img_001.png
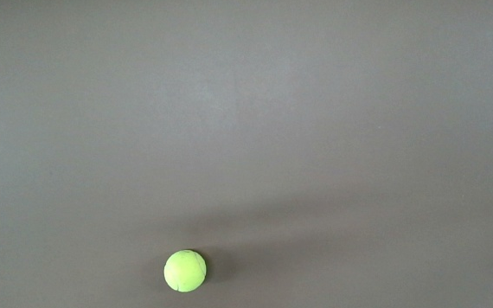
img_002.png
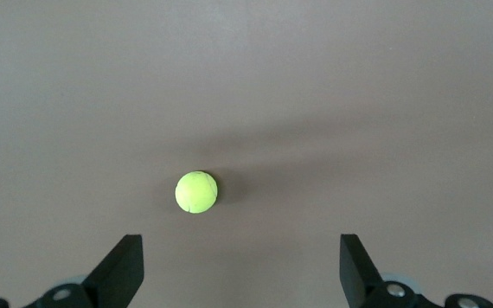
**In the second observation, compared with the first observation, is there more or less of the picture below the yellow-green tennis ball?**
more

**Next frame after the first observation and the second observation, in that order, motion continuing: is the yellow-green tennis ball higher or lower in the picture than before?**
higher

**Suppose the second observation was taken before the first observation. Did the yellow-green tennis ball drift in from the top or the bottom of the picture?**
the top

